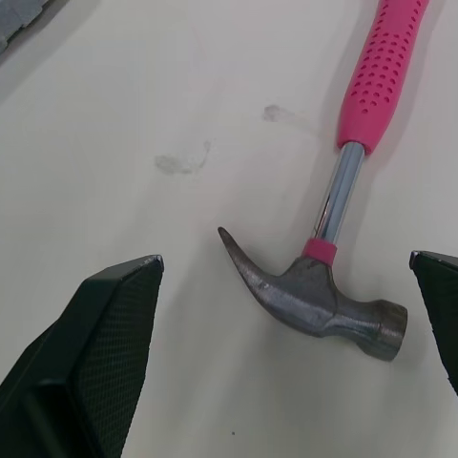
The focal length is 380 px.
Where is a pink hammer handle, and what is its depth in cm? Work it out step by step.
Position in the image: (375, 88)
Edges: (356, 64), (404, 80)
Span in the image = sqrt((404 - 356)^2 + (80 - 64)^2) = 51 px
Real span ≈ 2.1 cm
Distance from the camera = focal length * real span / span in the image = 380 * 2.1 / 51 = 15.6 cm
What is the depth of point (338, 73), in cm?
18.7
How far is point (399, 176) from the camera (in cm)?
16.3
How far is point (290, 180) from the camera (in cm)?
16.6
